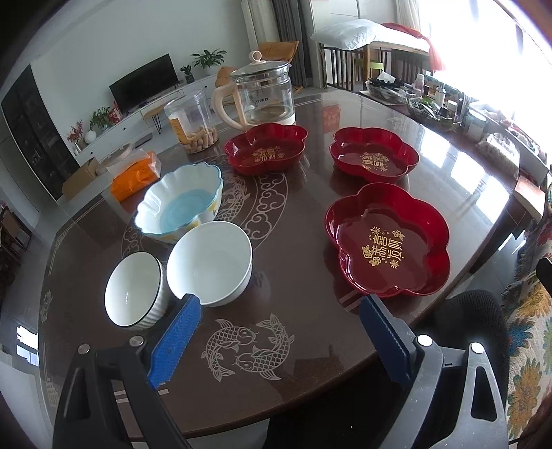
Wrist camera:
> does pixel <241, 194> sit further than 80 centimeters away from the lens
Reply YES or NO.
NO.
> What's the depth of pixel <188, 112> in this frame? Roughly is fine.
42 centimeters.
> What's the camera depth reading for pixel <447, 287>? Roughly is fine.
22 centimeters.
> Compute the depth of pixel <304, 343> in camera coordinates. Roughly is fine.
22 centimeters.
